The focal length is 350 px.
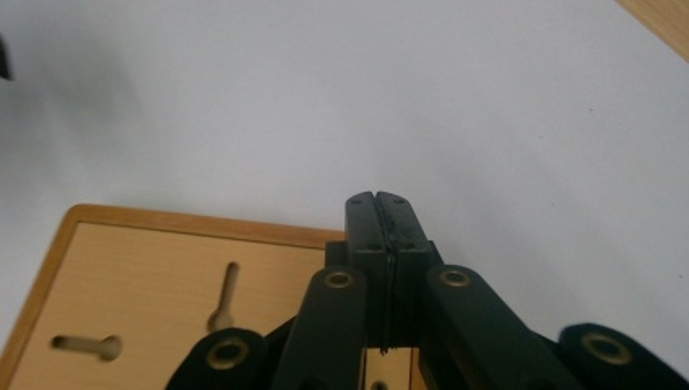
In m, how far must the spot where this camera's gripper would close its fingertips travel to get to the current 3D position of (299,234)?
0.056

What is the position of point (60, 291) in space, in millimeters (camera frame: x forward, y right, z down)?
(151, -122, 42)

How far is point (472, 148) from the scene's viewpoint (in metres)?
0.192

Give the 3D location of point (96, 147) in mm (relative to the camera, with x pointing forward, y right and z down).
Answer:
(198, -139, -27)

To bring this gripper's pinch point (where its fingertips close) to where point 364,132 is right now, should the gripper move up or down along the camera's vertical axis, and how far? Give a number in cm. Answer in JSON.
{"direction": "up", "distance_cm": 4.1}

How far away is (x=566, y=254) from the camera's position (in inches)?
6.69

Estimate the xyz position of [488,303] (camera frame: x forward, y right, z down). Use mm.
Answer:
(62, 26, 19)

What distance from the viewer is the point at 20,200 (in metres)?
0.187

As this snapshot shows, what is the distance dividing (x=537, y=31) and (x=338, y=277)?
22.6 centimetres

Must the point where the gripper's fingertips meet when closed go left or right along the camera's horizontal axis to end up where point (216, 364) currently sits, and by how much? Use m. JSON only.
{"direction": "left", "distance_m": 0.028}

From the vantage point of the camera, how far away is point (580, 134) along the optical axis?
193 millimetres

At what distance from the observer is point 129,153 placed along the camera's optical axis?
0.196m

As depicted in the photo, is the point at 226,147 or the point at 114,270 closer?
the point at 114,270

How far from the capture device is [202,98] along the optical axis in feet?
0.683

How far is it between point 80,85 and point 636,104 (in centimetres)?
32.8

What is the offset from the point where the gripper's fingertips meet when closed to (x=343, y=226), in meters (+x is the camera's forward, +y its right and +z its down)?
(0.065, -0.009, 0.010)

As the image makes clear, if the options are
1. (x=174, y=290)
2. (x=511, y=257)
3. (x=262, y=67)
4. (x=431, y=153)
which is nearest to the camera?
(x=174, y=290)

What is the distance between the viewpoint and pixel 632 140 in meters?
0.191

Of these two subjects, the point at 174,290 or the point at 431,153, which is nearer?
the point at 174,290

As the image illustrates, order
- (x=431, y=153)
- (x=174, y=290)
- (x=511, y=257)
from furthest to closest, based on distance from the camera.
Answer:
(x=431, y=153) → (x=511, y=257) → (x=174, y=290)

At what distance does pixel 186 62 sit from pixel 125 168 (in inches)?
2.97

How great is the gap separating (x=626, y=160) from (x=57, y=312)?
283 mm

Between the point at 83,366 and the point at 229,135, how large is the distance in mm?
124

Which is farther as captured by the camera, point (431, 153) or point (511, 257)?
point (431, 153)

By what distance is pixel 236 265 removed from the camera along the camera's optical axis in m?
0.153

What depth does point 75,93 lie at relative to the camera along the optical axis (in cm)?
21.2

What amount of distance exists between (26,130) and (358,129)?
0.629 feet
